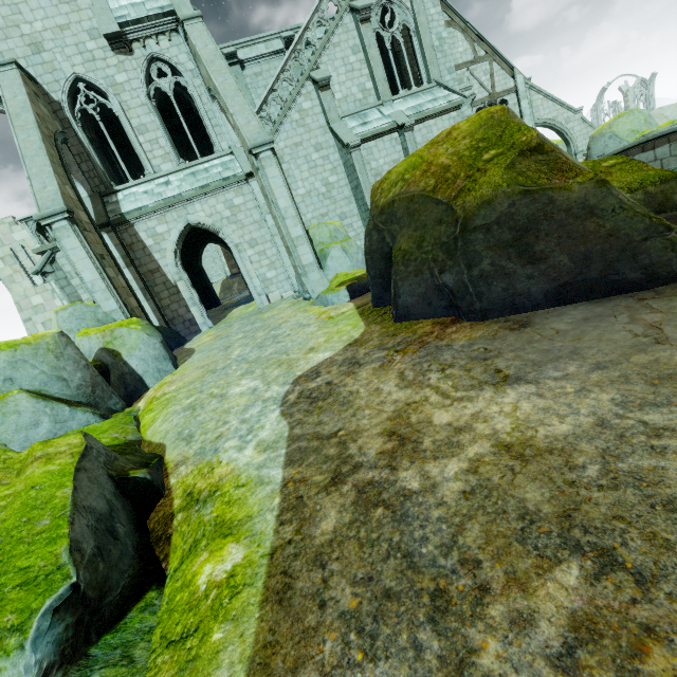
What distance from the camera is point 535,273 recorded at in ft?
16.8

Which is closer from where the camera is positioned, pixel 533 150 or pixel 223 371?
pixel 533 150

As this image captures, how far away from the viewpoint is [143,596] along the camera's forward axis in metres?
3.14

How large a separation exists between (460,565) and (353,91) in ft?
69.3

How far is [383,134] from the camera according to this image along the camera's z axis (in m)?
17.5

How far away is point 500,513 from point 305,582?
1.50 m

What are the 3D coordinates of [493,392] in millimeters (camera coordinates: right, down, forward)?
(1689, 594, 3689)

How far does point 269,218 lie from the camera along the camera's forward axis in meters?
16.1

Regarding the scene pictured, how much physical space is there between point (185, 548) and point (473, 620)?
2927 mm

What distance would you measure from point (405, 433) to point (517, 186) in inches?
170

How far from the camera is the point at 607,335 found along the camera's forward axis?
12.7 ft

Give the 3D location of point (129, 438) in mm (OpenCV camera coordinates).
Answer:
(-4176, 1998, 6766)

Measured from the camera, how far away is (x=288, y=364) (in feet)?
23.5

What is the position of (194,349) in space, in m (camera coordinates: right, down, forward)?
(-5.50, 0.42, 12.88)

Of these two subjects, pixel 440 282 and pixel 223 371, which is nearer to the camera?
pixel 440 282

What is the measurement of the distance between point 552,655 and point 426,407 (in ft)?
7.81

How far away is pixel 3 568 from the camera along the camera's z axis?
8.59 ft

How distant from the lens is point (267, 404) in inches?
222

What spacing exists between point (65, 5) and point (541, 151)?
747 inches

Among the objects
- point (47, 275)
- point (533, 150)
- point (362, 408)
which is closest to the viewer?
point (362, 408)

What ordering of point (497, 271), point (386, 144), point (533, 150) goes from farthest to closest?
1. point (386, 144)
2. point (533, 150)
3. point (497, 271)

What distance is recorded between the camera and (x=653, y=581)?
1.75 metres
